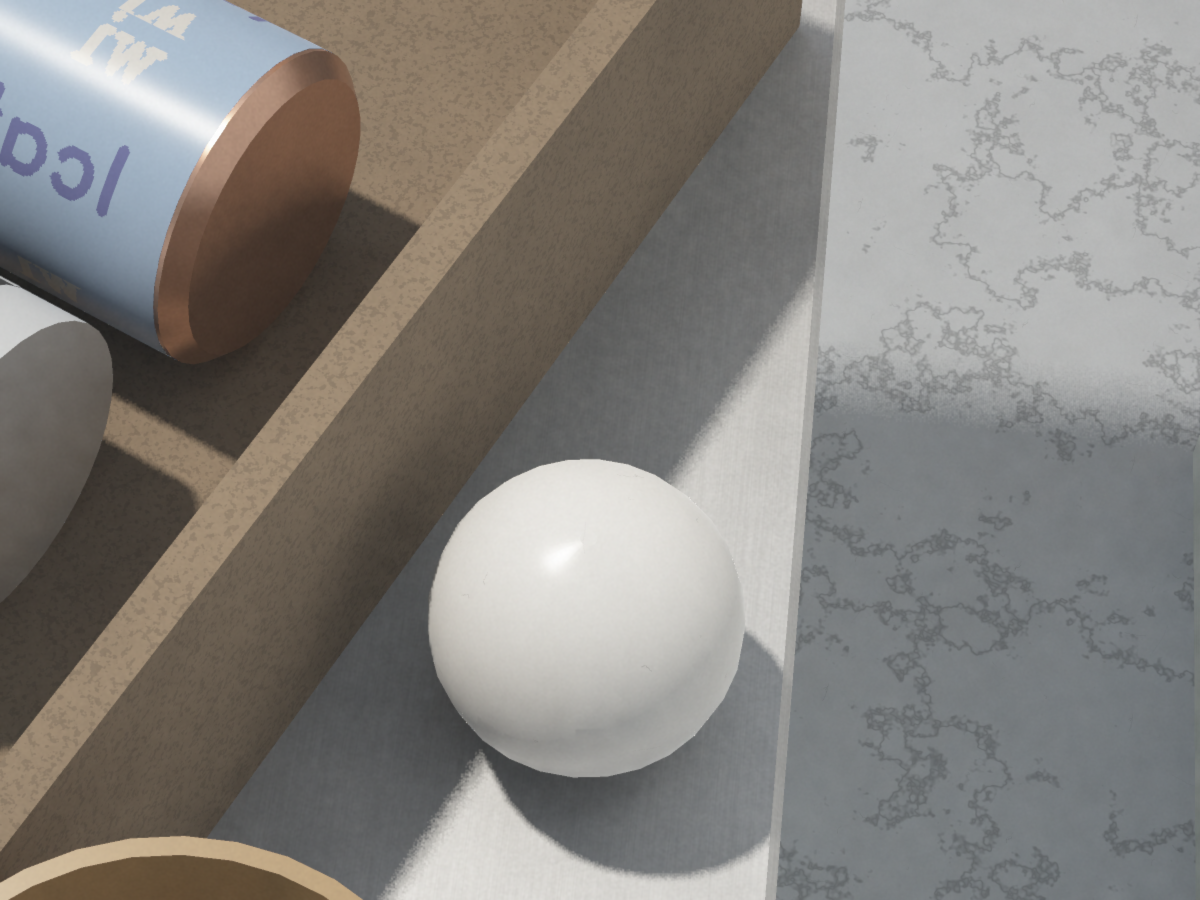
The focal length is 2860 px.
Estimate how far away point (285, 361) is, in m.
0.570
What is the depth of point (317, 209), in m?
0.563
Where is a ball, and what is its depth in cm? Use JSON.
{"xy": [586, 618], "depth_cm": 48.3}
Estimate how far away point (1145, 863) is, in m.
1.440
